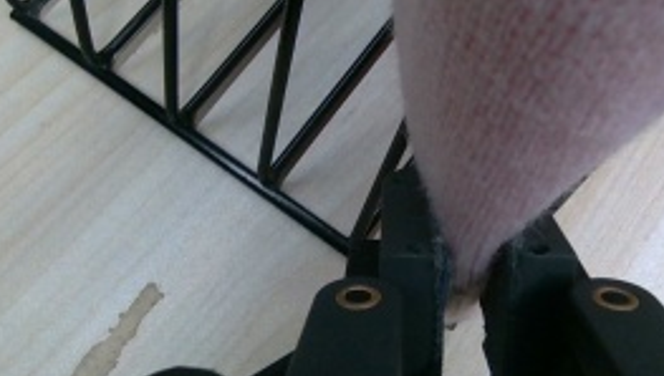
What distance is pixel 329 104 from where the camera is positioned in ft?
0.542

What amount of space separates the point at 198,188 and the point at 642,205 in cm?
13.1

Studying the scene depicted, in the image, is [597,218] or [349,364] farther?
[597,218]

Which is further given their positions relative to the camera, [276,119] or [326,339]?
[276,119]

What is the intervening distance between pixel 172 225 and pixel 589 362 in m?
0.126

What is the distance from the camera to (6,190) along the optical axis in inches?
6.69

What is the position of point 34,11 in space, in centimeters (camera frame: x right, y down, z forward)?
(-9.1, -5.5, 18.2)

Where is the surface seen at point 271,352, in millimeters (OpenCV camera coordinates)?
(-16, 44, 153)

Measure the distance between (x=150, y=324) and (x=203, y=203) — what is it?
1.40 inches

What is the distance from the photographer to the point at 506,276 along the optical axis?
7.8 centimetres

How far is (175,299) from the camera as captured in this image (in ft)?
0.520

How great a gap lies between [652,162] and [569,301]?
4.25 inches

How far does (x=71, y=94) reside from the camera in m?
0.175

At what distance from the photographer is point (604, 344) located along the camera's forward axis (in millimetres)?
60

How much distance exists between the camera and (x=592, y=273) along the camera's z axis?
149mm

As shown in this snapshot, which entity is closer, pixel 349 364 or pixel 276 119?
pixel 349 364

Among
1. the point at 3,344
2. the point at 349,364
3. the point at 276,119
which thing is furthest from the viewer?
the point at 3,344

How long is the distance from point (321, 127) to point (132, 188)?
5.7cm

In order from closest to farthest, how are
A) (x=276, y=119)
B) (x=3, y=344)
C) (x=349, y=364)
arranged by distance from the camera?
(x=349, y=364)
(x=276, y=119)
(x=3, y=344)

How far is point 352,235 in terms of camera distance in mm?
153

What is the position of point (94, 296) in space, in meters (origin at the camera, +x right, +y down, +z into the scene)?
(-0.064, 0.030, 0.161)

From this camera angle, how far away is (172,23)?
0.449ft
